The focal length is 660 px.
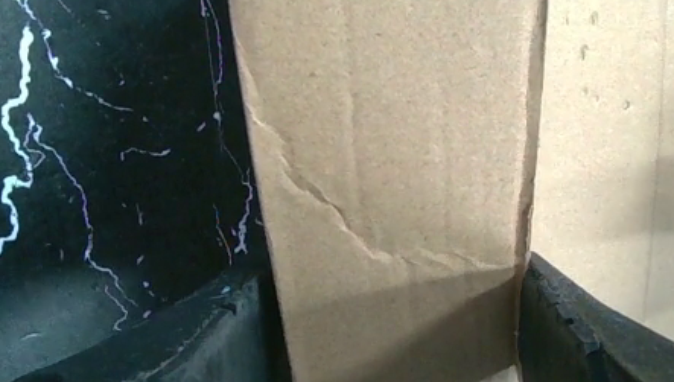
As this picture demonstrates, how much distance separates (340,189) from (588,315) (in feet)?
0.147

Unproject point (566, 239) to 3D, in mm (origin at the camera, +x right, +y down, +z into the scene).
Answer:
(89, 19, 247)

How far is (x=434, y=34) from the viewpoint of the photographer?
0.103 meters

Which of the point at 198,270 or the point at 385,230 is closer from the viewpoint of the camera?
the point at 385,230

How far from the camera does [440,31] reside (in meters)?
0.103

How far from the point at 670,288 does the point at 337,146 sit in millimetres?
223

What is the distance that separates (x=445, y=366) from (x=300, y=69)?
0.065 metres

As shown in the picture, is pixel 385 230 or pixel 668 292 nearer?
pixel 385 230

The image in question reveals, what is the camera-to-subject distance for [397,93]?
10.6cm

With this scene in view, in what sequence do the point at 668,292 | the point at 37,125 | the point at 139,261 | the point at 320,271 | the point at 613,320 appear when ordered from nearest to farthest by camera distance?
1. the point at 613,320
2. the point at 320,271
3. the point at 37,125
4. the point at 139,261
5. the point at 668,292

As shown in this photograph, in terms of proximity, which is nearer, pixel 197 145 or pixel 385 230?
pixel 385 230

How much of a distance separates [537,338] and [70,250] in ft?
0.395

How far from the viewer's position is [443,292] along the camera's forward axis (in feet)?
0.401

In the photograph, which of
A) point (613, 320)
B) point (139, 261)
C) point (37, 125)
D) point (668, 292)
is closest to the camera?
point (613, 320)

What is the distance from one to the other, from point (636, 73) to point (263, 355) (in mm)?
182

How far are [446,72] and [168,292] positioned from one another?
121 mm

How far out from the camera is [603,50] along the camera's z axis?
23.0 cm

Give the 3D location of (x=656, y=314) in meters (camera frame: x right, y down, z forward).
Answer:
(0.140, 0.054, 0.275)

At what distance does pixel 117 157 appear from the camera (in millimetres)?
177

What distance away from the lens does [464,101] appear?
0.355ft

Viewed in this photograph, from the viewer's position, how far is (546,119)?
231 mm

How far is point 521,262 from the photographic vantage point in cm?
12.3

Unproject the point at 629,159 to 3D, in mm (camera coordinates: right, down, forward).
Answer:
(113, -12, 245)
